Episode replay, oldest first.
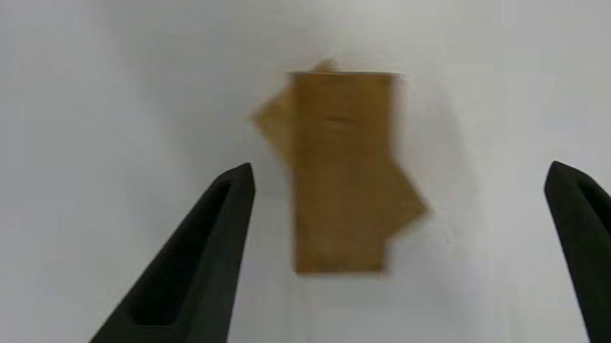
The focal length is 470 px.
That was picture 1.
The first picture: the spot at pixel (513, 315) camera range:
22 centimeters.
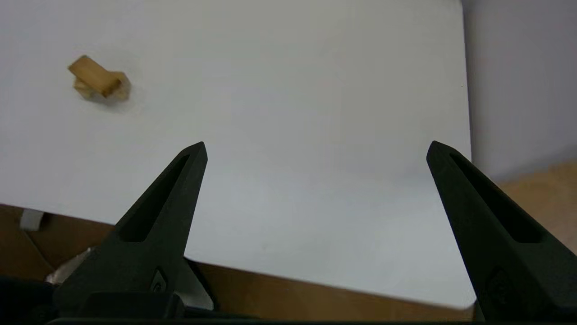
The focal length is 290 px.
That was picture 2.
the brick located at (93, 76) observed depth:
38 centimeters.
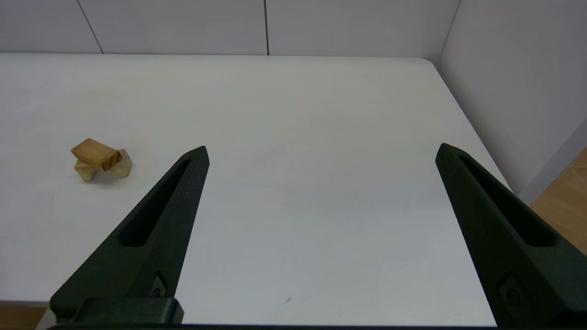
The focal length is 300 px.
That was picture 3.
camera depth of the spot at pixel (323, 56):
68 centimeters.
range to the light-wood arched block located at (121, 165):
40 centimeters.
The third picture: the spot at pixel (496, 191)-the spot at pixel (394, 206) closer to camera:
The spot at pixel (496, 191).
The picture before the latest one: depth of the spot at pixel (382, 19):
56 centimeters.
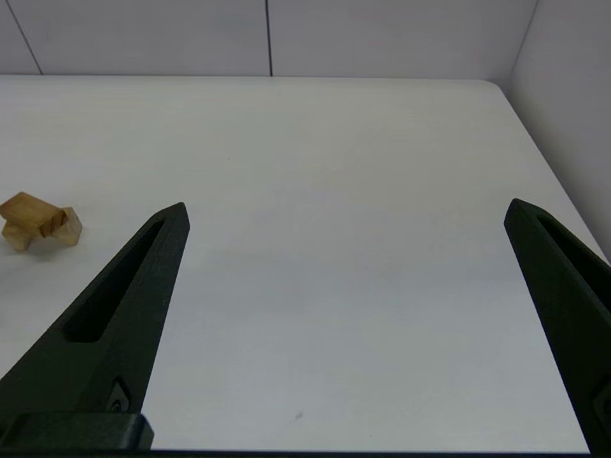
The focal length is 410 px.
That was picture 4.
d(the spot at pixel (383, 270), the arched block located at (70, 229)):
30 centimeters.
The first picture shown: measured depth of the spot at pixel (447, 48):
19 centimeters.
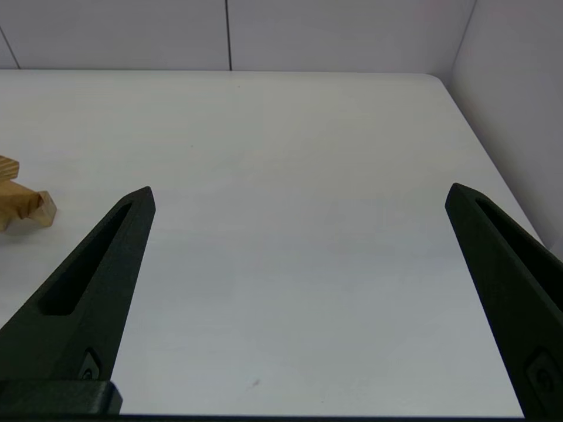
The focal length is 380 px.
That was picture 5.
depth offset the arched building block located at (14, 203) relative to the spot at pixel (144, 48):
-28 centimeters.
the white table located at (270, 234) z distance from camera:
40 centimeters.
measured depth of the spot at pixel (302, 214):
42 centimeters.
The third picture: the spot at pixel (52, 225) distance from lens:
35 centimeters.
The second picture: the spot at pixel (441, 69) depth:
53 centimeters.
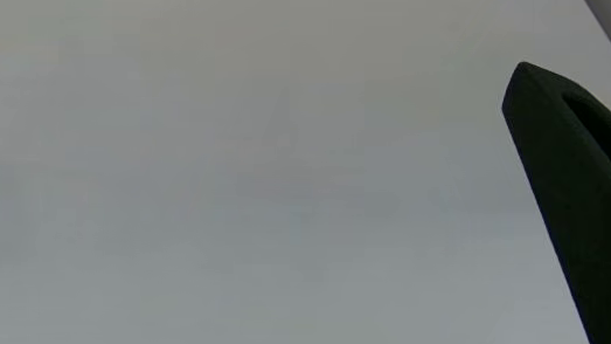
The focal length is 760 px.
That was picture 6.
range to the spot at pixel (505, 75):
49 centimeters.
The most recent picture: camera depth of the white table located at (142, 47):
46 centimeters.
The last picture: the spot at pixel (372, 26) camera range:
51 centimeters.
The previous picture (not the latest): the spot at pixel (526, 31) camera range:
48 centimeters.
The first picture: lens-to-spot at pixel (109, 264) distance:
21 centimeters.
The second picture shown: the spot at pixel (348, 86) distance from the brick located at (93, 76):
37 centimeters.
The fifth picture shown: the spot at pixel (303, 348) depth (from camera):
31 centimeters.
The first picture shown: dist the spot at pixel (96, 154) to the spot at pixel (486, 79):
16 centimeters.
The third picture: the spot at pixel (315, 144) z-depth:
46 centimeters.
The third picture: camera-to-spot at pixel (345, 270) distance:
31 centimeters.
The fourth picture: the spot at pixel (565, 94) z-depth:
51 centimeters.
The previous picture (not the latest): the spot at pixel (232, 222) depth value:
41 centimeters.
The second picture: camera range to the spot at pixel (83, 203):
36 centimeters.
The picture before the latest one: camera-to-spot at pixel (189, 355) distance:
30 centimeters.
